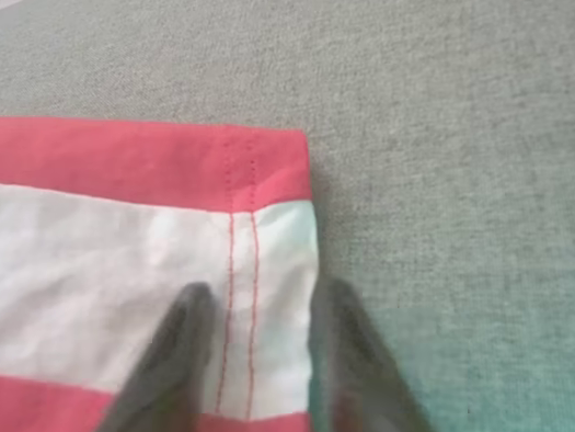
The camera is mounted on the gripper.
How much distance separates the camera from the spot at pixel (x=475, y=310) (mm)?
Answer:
99
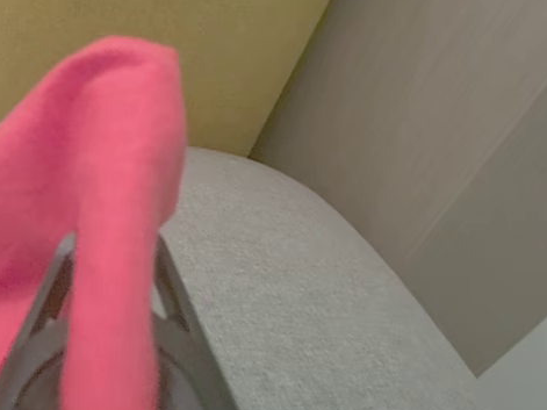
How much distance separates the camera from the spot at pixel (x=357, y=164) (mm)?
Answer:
494
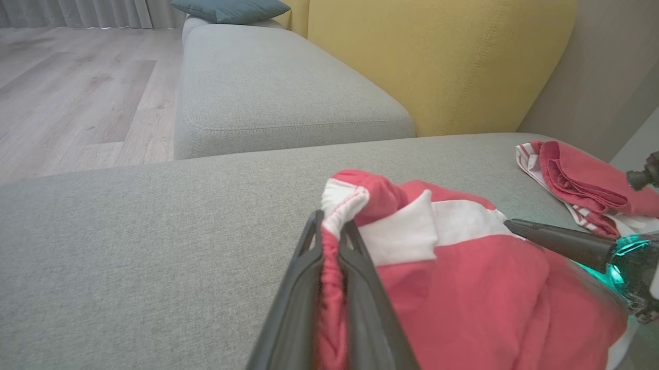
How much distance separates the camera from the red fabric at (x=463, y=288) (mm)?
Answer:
160
